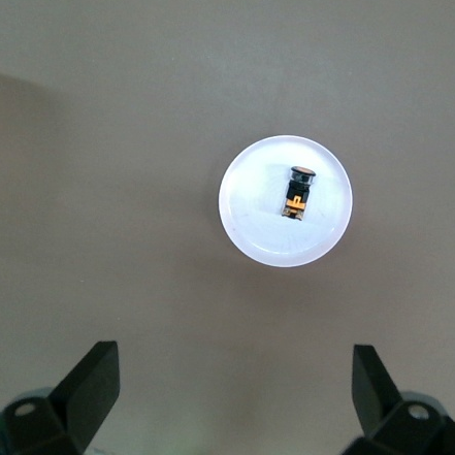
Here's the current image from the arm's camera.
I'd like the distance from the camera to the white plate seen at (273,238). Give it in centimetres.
57.8 centimetres
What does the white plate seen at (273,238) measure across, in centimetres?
18.4 centimetres
